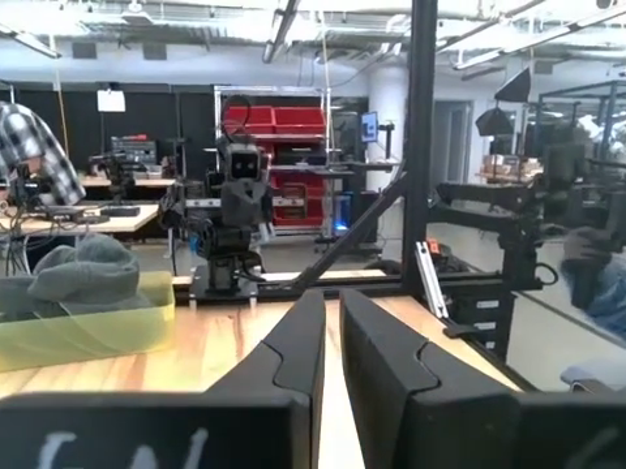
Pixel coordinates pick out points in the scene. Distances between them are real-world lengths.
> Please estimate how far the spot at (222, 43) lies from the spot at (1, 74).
Roughly 239.7 cm.
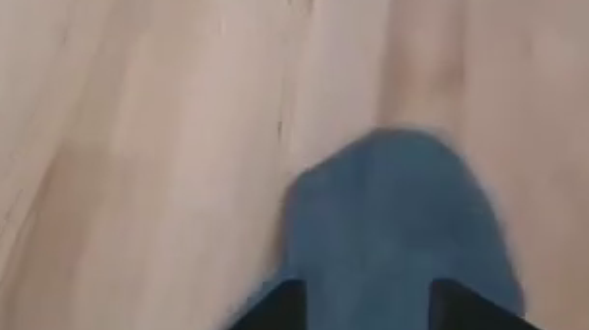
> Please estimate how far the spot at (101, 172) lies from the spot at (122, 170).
Roughly 0.8 cm.
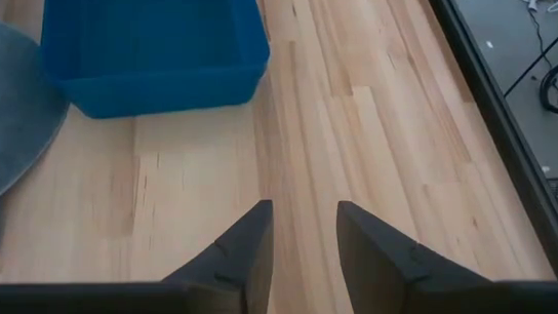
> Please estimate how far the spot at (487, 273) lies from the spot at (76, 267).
Roughly 36.2 cm.
